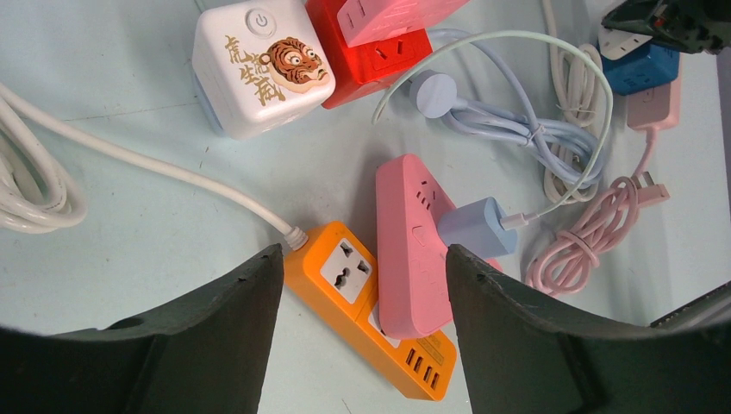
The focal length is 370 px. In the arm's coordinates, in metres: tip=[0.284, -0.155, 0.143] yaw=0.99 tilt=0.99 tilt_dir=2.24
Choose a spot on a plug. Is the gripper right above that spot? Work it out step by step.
Plug: pixel (331, 269)
Spot straight below the gripper: (290, 242)
Offset right in the picture ≈ 0.024 m
Offset up in the picture ≈ -0.018 m
Picture right, in the arm's axes = (cos(yaw), sin(yaw)) = (cos(0.99), sin(0.99)) = (0.549, 0.836)
Picture up, in the arm's axes = (-sin(yaw), cos(yaw)) = (-0.836, 0.549)
Move = offset right × picture right + offset up × picture up = 0.024 × (0.549, 0.836) + (-0.018) × (-0.836, 0.549) = (0.028, 0.010) m
New position = tip + move = (0.284, -0.155) + (0.028, 0.010) = (0.312, -0.145) m
Distance to move = √(0.028² + 0.010²) = 0.030 m
Lined up (within 0.02 m)? 0.030 ≥ 0.02, so no
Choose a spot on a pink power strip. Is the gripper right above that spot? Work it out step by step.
Pink power strip: pixel (412, 198)
Spot straight below the gripper: (290, 242)
Offset right in the picture ≈ 0.085 m
Offset up in the picture ≈ 0.031 m
Picture right, in the arm's axes = (cos(yaw), sin(yaw)) = (cos(0.99), sin(0.99)) = (0.549, 0.836)
Picture up, in the arm's axes = (-sin(yaw), cos(yaw)) = (-0.836, 0.549)
Move = offset right × picture right + offset up × picture up = 0.085 × (0.549, 0.836) + 0.031 × (-0.836, 0.549) = (0.021, 0.088) m
New position = tip + move = (0.284, -0.155) + (0.021, 0.088) = (0.305, -0.067) m
Distance to move = √(0.021² + 0.088²) = 0.090 m
Lined up (within 0.02 m)? 0.090 ≥ 0.02, so no
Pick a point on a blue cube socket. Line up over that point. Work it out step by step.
Blue cube socket: pixel (468, 228)
Spot straight below the gripper: (290, 242)
Offset right in the picture ≈ 0.117 m
Offset up in the picture ≈ 0.009 m
Picture right, in the arm's axes = (cos(yaw), sin(yaw)) = (cos(0.99), sin(0.99)) = (0.549, 0.836)
Picture up, in the arm's axes = (-sin(yaw), cos(yaw)) = (-0.836, 0.549)
Move = offset right × picture right + offset up × picture up = 0.117 × (0.549, 0.836) + 0.009 × (-0.836, 0.549) = (0.057, 0.103) m
New position = tip + move = (0.284, -0.155) + (0.057, 0.103) = (0.341, -0.052) m
Distance to move = √(0.057² + 0.103²) = 0.118 m
Lined up to begin with (within 0.02 m)? 0.118 ≥ 0.02, so no
